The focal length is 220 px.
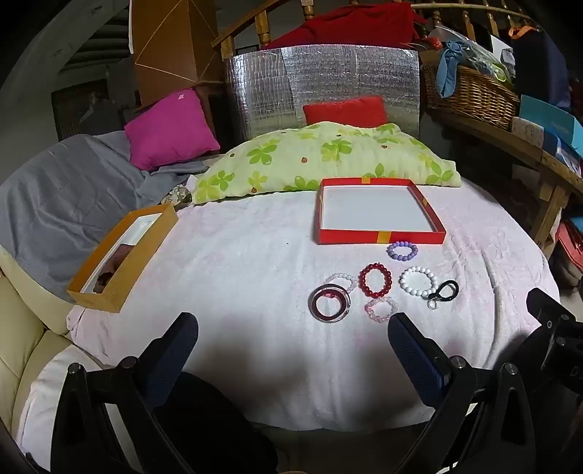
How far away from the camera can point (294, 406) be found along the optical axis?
0.766 ft

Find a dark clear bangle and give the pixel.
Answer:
[329,303]

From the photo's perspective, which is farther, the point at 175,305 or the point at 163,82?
the point at 163,82

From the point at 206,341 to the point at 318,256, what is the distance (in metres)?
0.246

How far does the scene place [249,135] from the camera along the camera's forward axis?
3.720 feet

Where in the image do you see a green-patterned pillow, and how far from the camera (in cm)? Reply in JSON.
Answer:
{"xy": [321, 156], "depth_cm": 61.7}

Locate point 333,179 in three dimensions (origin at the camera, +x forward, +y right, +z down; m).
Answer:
(0.614, 0.122, -0.202)

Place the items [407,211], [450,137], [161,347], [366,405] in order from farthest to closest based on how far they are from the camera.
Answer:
1. [450,137]
2. [407,211]
3. [366,405]
4. [161,347]

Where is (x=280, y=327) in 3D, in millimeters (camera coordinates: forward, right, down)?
(310, -15, 111)

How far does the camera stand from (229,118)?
3.511 ft

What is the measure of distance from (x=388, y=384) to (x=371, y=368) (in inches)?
1.31

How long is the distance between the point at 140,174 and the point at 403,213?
0.890 meters

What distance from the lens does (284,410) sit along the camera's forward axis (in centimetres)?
23.4

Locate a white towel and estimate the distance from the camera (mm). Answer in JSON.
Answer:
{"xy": [254, 291], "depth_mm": 365}

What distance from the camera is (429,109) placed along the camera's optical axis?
801 mm

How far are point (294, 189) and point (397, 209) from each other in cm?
29.9

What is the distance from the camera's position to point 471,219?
449mm

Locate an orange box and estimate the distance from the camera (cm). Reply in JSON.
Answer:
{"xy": [120, 276], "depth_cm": 37.6}

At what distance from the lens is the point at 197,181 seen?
701 millimetres

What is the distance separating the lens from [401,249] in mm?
393

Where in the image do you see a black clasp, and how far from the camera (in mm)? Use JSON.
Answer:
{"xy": [443, 292], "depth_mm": 302}

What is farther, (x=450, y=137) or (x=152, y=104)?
(x=450, y=137)

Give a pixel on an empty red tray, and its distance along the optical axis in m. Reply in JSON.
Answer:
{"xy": [379, 237], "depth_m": 0.403}
